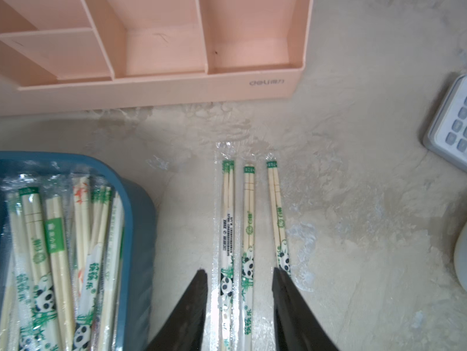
* **the organizer at pixel (65, 55) lateral offset from jaws:** left: 6.2 inches
* **the calculator at pixel (462, 143) position wrt fingertips:** right: 8.3 inches, up: 1.1 inches and forward: 4.7 inches
* **the organizer at pixel (65, 55) depth value:** 6.9 inches
